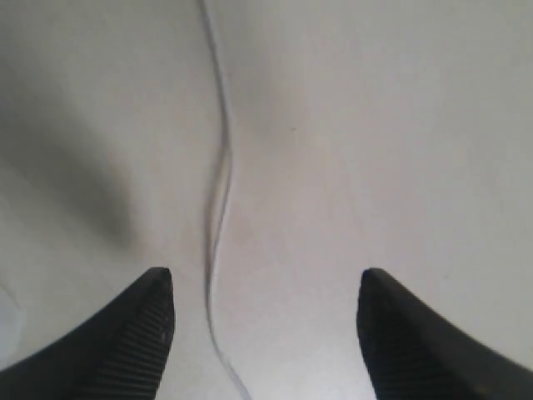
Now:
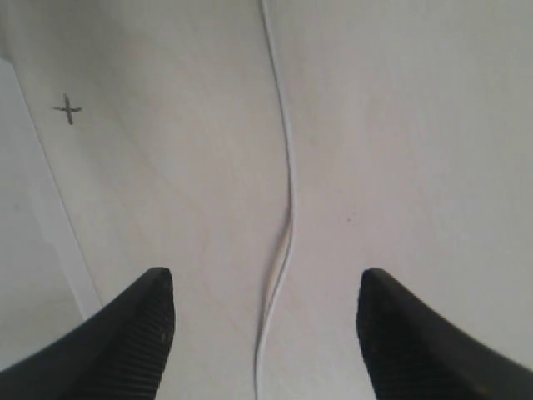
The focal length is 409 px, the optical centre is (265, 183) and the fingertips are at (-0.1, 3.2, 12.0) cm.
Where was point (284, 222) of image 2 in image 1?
[220, 149]
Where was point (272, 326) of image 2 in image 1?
[220, 264]
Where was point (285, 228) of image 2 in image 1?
[222, 155]
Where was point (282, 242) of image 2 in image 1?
[221, 170]
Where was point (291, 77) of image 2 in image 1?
out of view
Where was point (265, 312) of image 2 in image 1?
[211, 250]
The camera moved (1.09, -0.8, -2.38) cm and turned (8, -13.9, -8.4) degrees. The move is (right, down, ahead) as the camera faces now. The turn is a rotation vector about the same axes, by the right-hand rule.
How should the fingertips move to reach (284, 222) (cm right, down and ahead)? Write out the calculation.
Same point in image 1: (220, 149)
Lens distortion: small
With the camera's turn undone = (220, 149) rotated by (-8, 13.9, 8.4) degrees = (321, 207)
Shift in x = 321 - 284 = 37 px
Pixels from centre = 321 - 265 = 56 px
Depth = (focal length * move right - pixels from centre * move ahead) / shift = (409 * 1.09 - 56 * (-2.38)) / 37 = (445.81 - (-133.28)) / 37 = 579.09 / 37 = 15.7 cm
Right of the camera = (x - centre x) * depth / focal length = (284 - 265) * 15.7 / 409 = 0.7 cm
Down from the camera = (y - centre y) * depth / focal length = (222 - 183) * 15.7 / 409 = 1.5 cm
Offset = (right, down, depth) - fingertips = (0.7, 1.5, 15.7) - (-0.1, 3.2, 12.0) = (0.8, -1.7, 3.7) cm
Would closing now pinch that exact spot? no
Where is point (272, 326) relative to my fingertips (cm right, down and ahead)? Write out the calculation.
Same point in image 1: (220, 264)
Lens distortion: small
With the camera's turn undone = (220, 264) rotated by (-8, 13.9, 8.4) degrees = (304, 325)
Shift in x = 304 - 272 = 32 px
Pixels from centre = 304 - 265 = 39 px
Depth = (focal length * move right - pixels from centre * move ahead) / shift = (409 * 1.09 - 39 * (-2.38)) / 32 = (445.81 - (-92.82)) / 32 = 538.63 / 32 = 16.8 cm
Right of the camera = (x - centre x) * depth / focal length = (272 - 265) * 16.8 / 409 = 0.3 cm
Down from the camera = (y - centre y) * depth / focal length = (326 - 183) * 16.8 / 409 = 5.9 cm
Offset = (right, down, depth) - fingertips = (0.3, 5.9, 16.8) - (-0.1, 3.2, 12.0) = (0.4, 2.7, 4.8) cm
Would closing now pinch that exact spot? no
